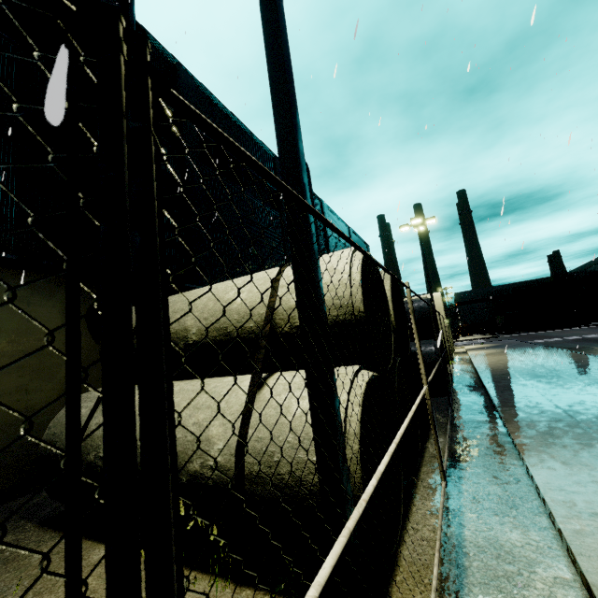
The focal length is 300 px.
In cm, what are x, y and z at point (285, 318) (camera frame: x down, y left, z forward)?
(27, 19, 421)

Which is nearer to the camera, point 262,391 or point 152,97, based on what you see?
point 152,97

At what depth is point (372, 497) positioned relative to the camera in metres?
3.97

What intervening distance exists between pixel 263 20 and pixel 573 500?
20.1 ft

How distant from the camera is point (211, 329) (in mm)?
4828

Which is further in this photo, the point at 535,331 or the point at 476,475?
the point at 535,331

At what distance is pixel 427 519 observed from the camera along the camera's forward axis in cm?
372

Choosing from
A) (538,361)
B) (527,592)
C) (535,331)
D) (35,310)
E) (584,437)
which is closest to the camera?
(527,592)

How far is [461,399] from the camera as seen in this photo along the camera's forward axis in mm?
9664

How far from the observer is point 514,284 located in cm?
7019

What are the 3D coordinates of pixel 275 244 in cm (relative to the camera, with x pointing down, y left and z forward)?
(-332, 145, 1817)

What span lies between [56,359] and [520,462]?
9.93 m

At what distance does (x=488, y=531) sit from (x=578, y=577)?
31.8 inches

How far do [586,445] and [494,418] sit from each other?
2.67 metres

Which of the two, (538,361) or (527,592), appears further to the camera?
(538,361)

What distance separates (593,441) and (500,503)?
255 centimetres

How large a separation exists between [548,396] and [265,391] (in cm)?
860

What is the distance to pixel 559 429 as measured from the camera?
18.7 ft

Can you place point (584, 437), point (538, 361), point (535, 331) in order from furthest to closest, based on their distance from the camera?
point (535, 331)
point (538, 361)
point (584, 437)

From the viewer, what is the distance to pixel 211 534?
2.42ft

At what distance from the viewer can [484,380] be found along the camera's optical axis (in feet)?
38.0

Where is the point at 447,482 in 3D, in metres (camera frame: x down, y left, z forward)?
(2.76, -2.23, 4.49)

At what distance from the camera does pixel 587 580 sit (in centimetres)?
244
